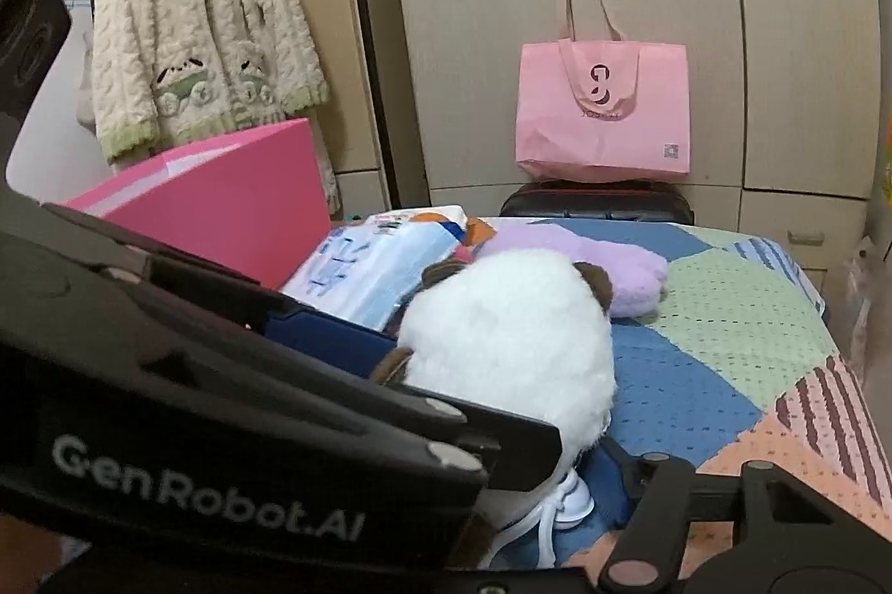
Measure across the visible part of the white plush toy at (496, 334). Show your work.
Real span: about 7.2 cm
Endpoints: (442, 263), (585, 449)
Apparent span = sqrt((585 - 442)^2 + (449 - 263)^2) = 235 px
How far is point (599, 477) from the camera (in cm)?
12.6
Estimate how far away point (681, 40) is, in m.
0.768
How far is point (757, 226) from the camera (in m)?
0.941
